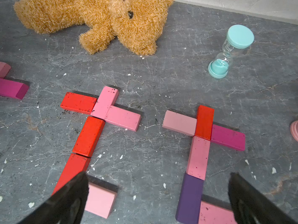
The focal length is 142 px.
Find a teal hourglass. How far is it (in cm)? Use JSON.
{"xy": [228, 51], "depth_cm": 26.1}
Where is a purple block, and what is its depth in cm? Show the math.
Location: (190, 199)
Edge pixels: (179, 197), (201, 201)
Apparent size = sqrt((201 - 179)^2 + (201 - 197)^2) = 22 px
True size: about 3.3 cm
Distance = focal length * true size / apparent size = 142 * 3.3 / 22 = 21.3 cm
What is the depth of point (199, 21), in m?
0.388
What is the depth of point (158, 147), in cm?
25.7
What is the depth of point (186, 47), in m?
0.349
